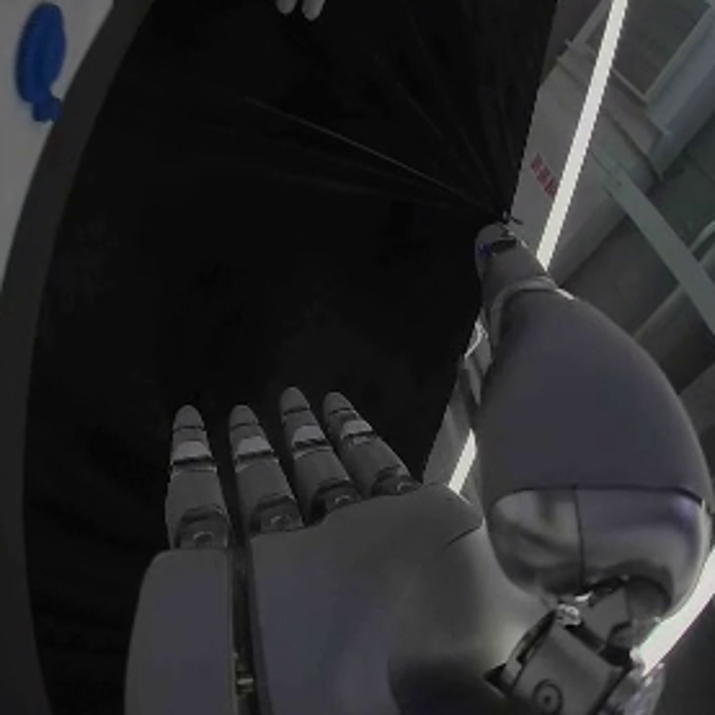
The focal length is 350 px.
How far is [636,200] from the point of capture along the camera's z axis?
1580mm

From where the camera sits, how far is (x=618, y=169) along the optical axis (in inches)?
65.08

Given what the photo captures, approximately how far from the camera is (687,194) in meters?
1.379

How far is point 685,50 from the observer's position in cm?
112.0

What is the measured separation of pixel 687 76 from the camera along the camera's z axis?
116.4 cm

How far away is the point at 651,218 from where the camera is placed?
150.9cm

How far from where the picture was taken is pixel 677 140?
1.400 metres

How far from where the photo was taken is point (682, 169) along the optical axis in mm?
1396
